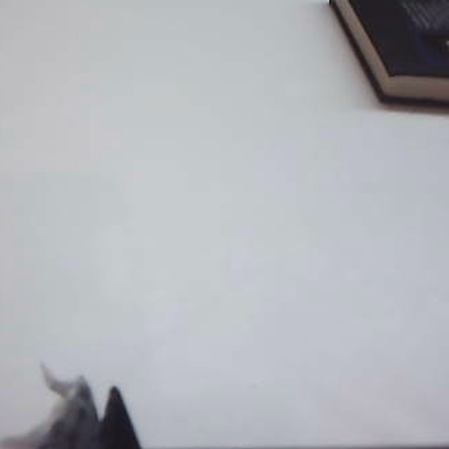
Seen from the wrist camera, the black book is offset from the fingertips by 0.21 m to the right.
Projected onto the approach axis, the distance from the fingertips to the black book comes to 0.37 m.
